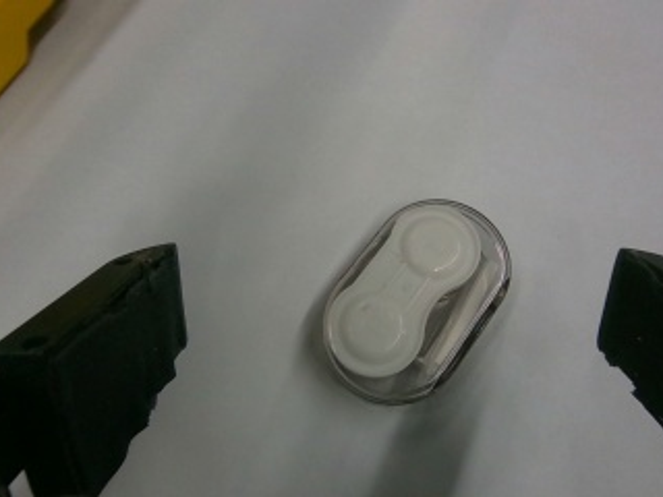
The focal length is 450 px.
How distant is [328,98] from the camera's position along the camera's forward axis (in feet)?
0.564

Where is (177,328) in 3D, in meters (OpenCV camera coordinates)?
(-0.031, 0.016, 0.091)

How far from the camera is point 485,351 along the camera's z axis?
13.8 centimetres

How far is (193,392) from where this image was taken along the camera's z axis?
0.137 meters

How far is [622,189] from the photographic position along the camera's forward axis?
0.154m

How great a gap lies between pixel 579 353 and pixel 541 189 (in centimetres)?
5.7

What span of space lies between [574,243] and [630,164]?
0.040m

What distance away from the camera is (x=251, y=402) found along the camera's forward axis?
0.136 m

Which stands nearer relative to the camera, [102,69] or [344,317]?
[344,317]

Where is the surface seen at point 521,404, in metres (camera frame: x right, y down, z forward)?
(0.057, 0.047, 0.132)

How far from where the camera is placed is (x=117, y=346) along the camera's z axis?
7.3 cm

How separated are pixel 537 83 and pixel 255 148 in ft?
0.365

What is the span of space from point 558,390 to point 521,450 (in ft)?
0.070

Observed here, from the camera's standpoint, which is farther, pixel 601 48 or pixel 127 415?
pixel 601 48

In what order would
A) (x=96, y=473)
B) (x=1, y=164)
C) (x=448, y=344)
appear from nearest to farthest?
(x=96, y=473), (x=448, y=344), (x=1, y=164)

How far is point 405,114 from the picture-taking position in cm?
16.8

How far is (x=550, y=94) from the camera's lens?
16.9 centimetres

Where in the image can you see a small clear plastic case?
[419, 301]
